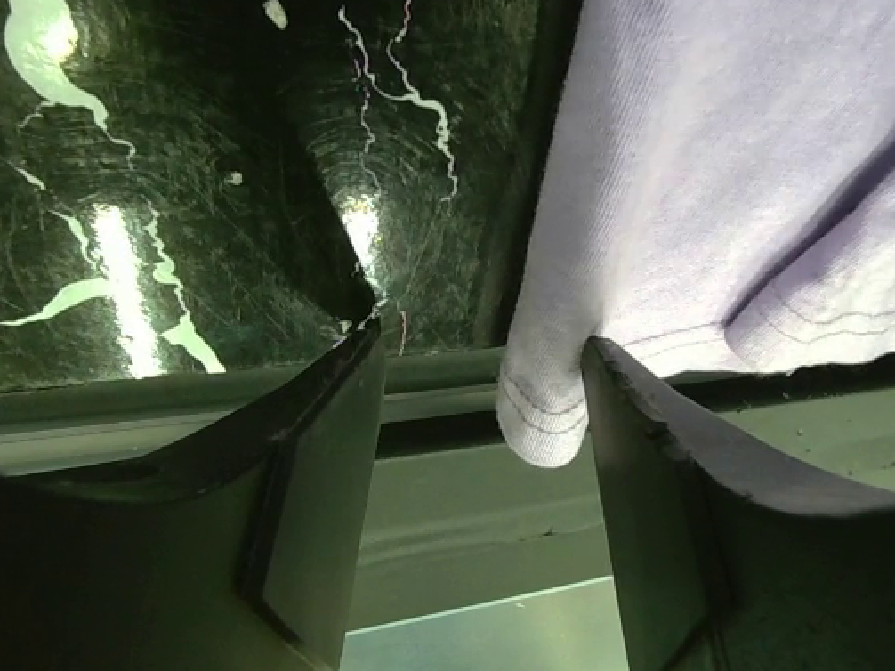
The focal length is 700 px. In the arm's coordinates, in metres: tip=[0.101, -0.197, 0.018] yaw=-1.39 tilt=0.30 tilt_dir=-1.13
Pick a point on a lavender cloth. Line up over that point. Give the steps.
Lavender cloth: pixel (803, 169)
Going straight down, the gripper lands at: (468, 312)
Gap right in the picture ≈ 0.072 m
Gap up in the picture ≈ 0.031 m
Picture right, in the arm's axes = (cos(yaw), sin(yaw)) = (cos(-1.39), sin(-1.39)) = (0.180, -0.984)
Picture up, in the arm's axes = (-sin(yaw), cos(yaw)) = (0.984, 0.180)
Move = gap right × picture right + gap up × picture up = 0.072 × (0.180, -0.984) + 0.031 × (0.984, 0.180) = (0.043, -0.065) m
Goal = tip + move = (0.101, -0.197) + (0.043, -0.065) = (0.144, -0.262) m
Length of the move = √(0.043² + (-0.065)²) = 0.078 m
Lined up already (within 0.02 m)? 0.078 ≥ 0.02, so no
